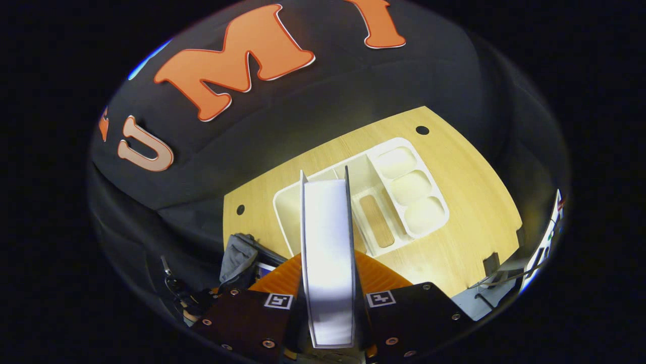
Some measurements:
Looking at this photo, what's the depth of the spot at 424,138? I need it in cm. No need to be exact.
49 cm
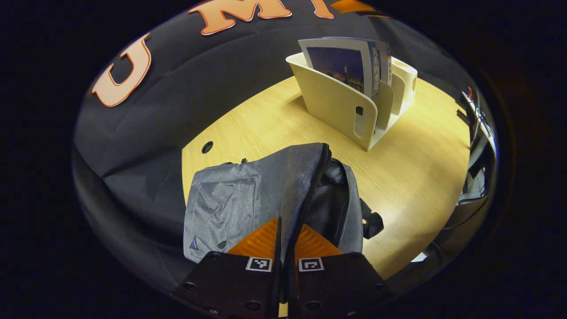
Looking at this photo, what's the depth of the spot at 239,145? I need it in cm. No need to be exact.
40 cm
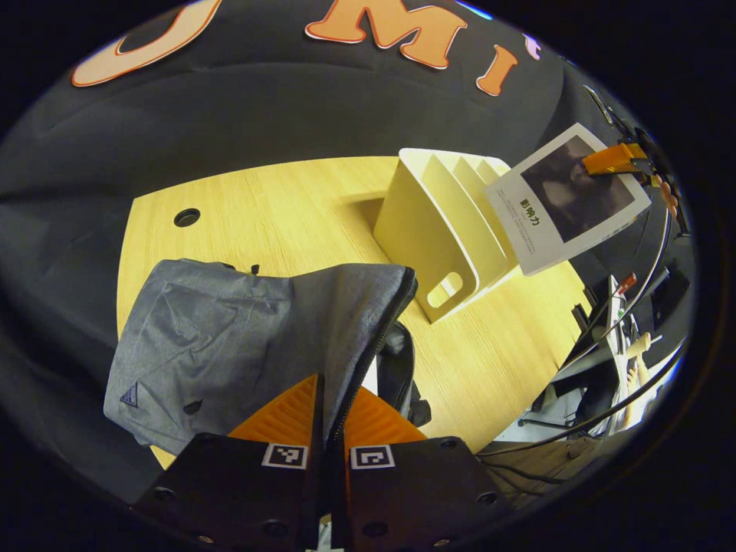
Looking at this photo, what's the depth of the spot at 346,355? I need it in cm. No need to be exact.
11 cm
